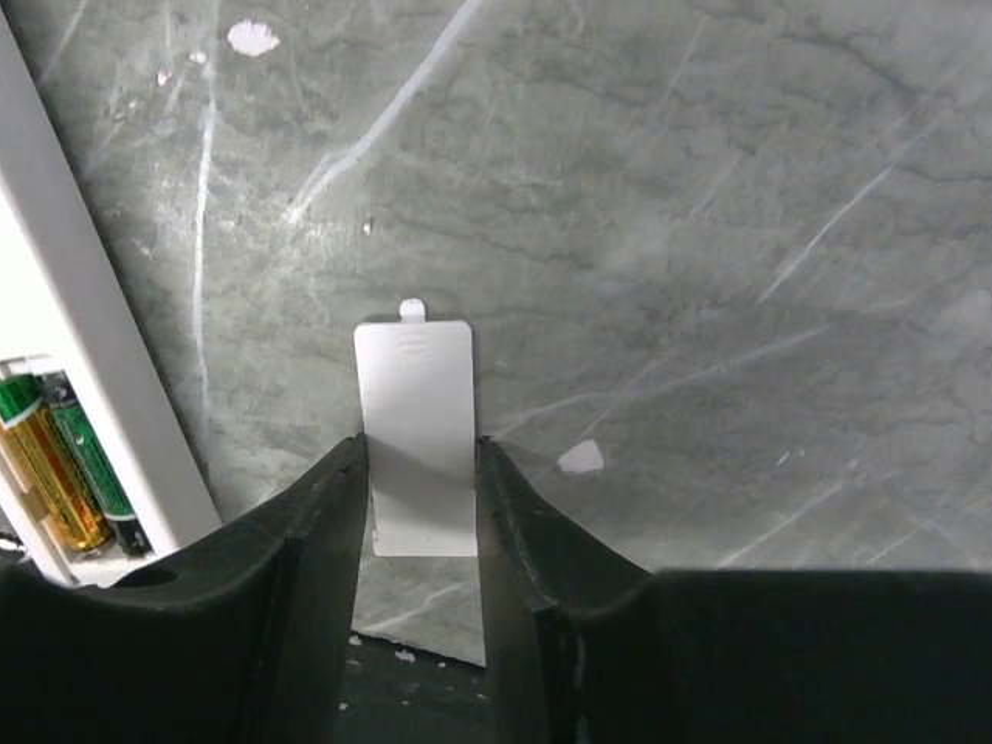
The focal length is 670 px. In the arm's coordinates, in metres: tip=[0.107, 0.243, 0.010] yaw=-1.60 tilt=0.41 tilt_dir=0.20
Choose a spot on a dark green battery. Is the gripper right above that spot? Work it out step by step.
Dark green battery: at (61, 396)
Going straight down, the gripper lands at: (419, 448)
Offset right in the image ~ -0.067 m
Offset up in the image ~ 0.021 m
Image right, in the arm's axes = (cos(yaw), sin(yaw)) = (cos(-1.60), sin(-1.60)) = (-0.029, -1.000)
Image up, in the arm's axes = (-sin(yaw), cos(yaw)) = (1.000, -0.029)
Move = offset right * image right + offset up * image up = -0.067 * (-0.029, -1.000) + 0.021 * (1.000, -0.029) = (0.023, 0.066) m
Target = tip + move = (0.107, 0.243) + (0.023, 0.066) = (0.130, 0.309) m
Distance to move = sqrt(0.023**2 + 0.066**2) = 0.070 m
Lined up (within 0.02 m)? 0.070 >= 0.02, so no
